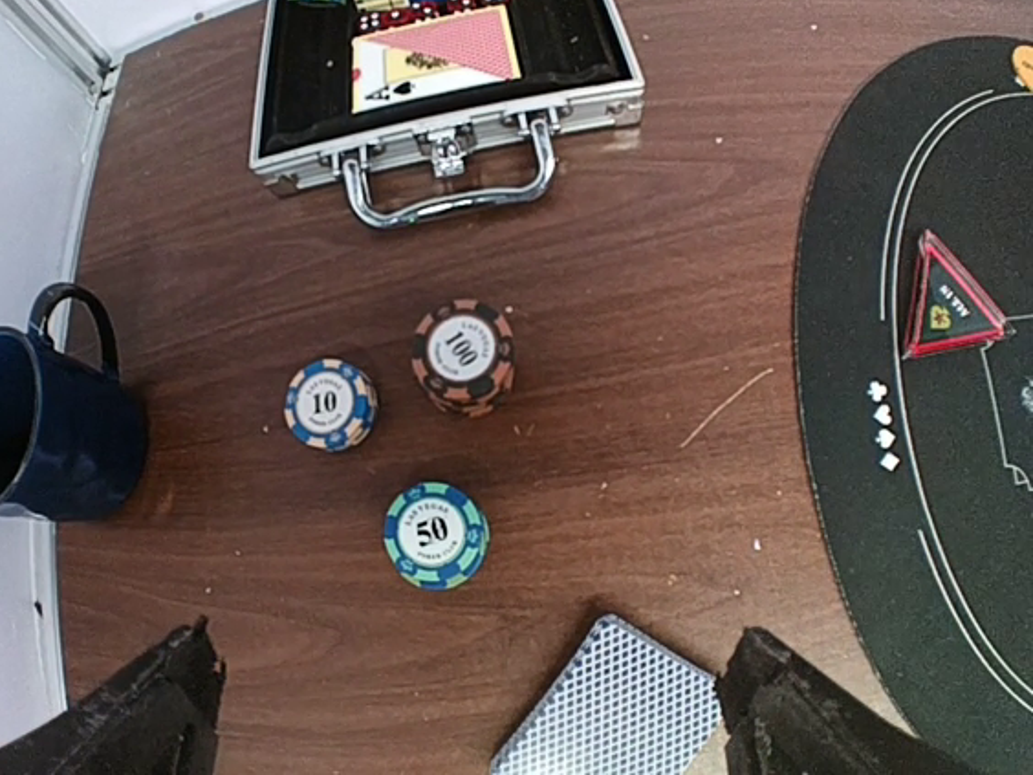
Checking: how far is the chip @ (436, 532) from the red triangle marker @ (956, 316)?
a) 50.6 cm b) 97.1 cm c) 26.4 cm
c
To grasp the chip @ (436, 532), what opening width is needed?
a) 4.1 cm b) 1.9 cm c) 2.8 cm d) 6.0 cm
a
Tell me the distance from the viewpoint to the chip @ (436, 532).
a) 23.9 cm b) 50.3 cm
a
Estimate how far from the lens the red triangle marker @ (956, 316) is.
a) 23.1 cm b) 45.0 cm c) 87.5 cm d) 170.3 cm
a
